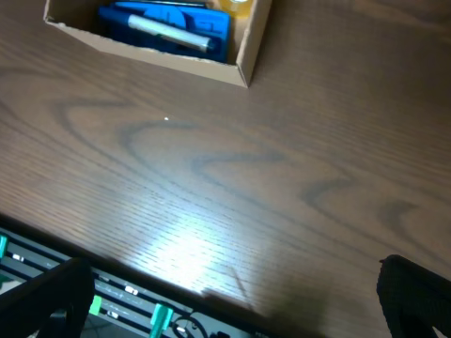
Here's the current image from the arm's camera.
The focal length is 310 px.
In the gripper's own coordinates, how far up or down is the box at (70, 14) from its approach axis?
up: 0.085 m
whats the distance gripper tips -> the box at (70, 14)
0.326 m
